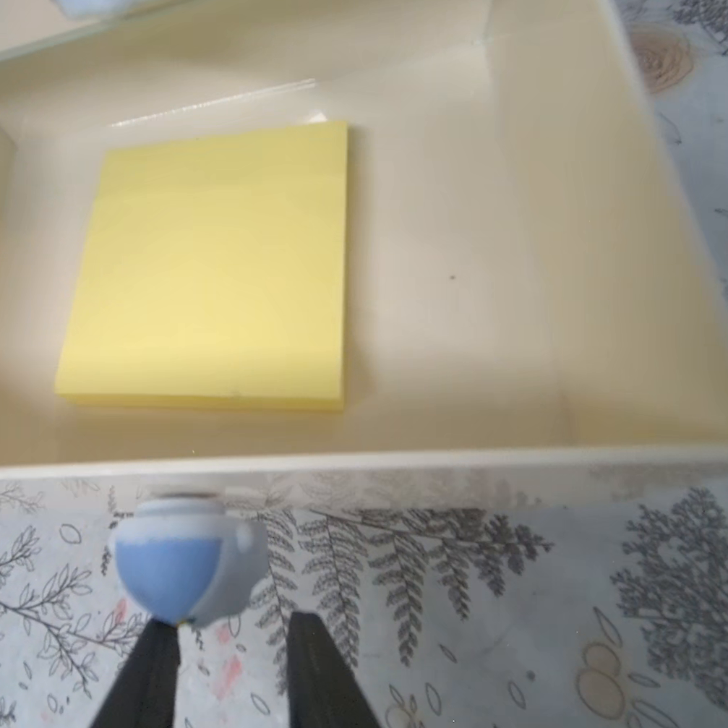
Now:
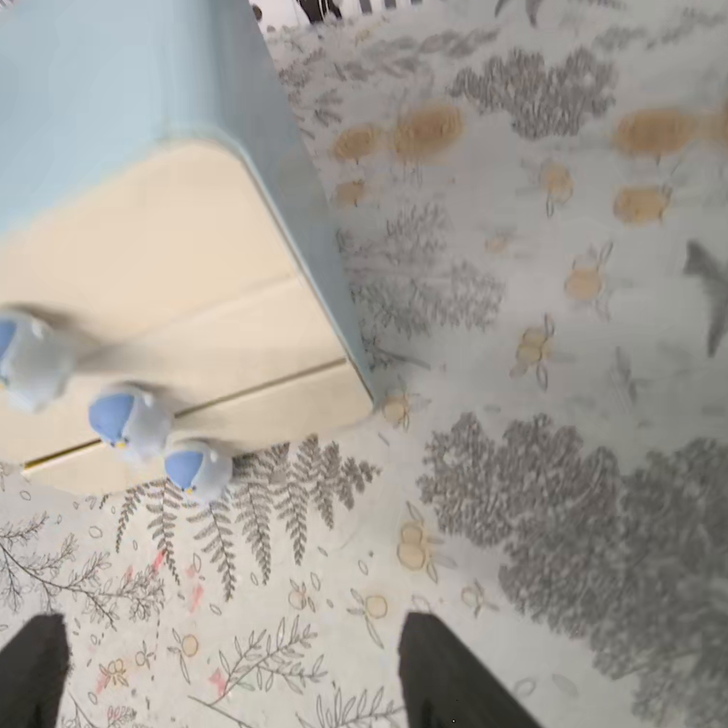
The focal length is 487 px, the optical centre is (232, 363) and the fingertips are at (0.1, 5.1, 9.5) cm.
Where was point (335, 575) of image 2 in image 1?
[467, 696]
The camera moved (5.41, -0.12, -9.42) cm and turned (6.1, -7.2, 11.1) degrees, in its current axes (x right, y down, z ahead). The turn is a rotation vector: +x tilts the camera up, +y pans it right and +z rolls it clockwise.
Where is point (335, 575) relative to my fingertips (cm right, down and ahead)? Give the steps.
In image 1: (467, 696)
Lens distortion: small
Corrected for the turn = (467, 696) rotated by (-6.1, 7.2, -11.1) degrees = (650, 743)
Disparity in x = 650 - 335 = 315 px
Pixels from centre = 650 - 232 = 418 px
Depth = (focal length · move right - pixels from centre · move ahead) / disparity = (487 · 5.41 - 418 · (-9.42)) / 315 = (2634.67 - (-3937.56)) / 315 = 6572.23 / 315 = 20.9 cm
Right of the camera ≈ 4.4 cm
Down from the camera ≈ 8.5 cm
From the fingertips = (right, down, depth) - fingertips = (4.4, 8.5, 20.9) - (0.1, 5.1, 9.5) = (4.3, 3.4, 11.4) cm
If I closed now, would that point be between the fingertips? no
